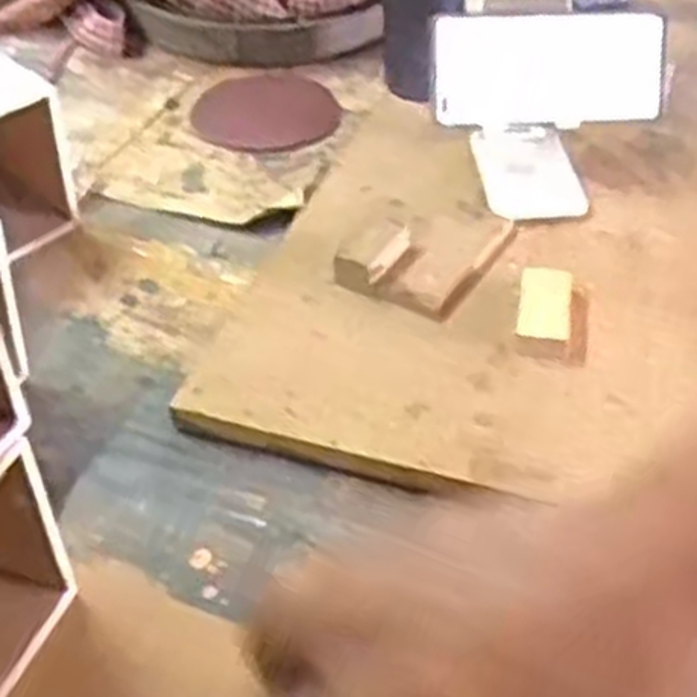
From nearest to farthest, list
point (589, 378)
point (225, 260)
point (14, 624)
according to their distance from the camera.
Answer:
point (14, 624)
point (589, 378)
point (225, 260)

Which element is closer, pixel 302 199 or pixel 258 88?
pixel 302 199

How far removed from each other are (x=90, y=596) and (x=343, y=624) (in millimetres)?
301

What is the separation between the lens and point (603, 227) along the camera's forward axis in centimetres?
74.9

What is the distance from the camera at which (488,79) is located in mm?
759

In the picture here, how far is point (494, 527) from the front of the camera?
1.835ft

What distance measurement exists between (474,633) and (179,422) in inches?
15.25

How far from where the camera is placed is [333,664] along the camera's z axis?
285 mm

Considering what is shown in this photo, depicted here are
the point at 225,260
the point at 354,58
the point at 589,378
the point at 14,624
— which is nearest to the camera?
the point at 14,624

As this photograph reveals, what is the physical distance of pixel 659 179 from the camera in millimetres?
792

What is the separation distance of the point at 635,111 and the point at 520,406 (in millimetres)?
267

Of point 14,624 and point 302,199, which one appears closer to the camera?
point 14,624

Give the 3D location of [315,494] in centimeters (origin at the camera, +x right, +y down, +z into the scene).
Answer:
(-1.7, 7.7, 59.9)

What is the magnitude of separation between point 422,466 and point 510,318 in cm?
12.7

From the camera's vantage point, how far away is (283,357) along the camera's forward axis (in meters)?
0.650

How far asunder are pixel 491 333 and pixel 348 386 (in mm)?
95

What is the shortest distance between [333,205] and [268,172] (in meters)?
0.078

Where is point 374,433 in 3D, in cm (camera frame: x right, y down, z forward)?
(1.4, 4.6, 61.0)

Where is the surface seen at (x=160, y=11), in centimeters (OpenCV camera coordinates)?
(-16.3, -29.1, 95.1)

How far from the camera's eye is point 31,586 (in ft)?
1.801

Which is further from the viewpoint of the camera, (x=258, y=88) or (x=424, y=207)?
(x=258, y=88)

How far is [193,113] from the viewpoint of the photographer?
0.924 m

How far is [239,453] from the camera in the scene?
2.035 ft
